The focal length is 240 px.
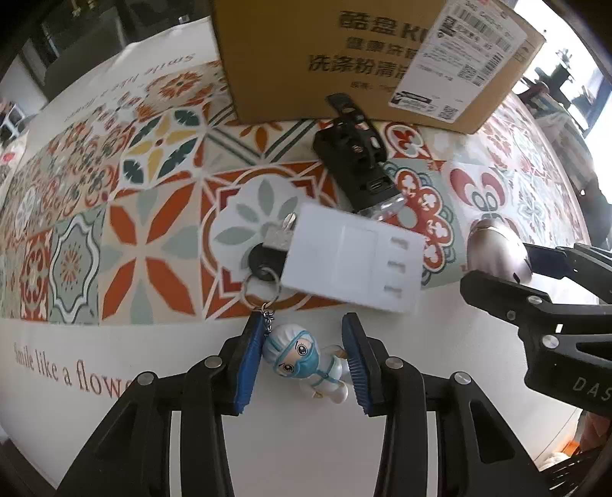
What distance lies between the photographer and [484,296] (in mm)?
91

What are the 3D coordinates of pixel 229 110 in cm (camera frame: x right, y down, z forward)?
(-6.3, -12.8, 16.5)

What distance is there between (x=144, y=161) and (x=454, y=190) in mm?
253

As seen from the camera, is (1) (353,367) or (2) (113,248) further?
(2) (113,248)

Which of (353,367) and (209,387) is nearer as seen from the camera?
(209,387)

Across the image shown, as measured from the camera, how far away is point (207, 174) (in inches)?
5.81

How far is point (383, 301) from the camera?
0.367 ft

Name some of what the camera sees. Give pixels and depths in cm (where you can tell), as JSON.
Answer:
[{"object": "small figurine keychain", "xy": [310, 363], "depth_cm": 9.9}, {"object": "tablecloth", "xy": [126, 214], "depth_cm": 13.8}, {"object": "black bike light", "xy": [356, 161], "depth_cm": 12.1}, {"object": "cardboard box", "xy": [363, 57]}, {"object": "white plastic tray", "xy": [352, 260], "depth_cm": 11.8}, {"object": "black-headed key", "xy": [268, 256], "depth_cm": 12.6}]

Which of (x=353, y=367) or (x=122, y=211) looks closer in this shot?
(x=353, y=367)

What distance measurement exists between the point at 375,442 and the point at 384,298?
0.309ft

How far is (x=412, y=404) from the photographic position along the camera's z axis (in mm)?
55

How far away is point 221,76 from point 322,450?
332 millimetres

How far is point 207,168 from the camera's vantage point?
0.149 meters

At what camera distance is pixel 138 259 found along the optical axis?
131 millimetres

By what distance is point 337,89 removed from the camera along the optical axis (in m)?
0.130

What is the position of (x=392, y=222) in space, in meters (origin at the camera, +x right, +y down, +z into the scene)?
(0.058, -0.024, 0.143)

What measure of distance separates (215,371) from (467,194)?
0.207m

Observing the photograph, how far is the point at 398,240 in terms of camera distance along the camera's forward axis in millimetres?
123
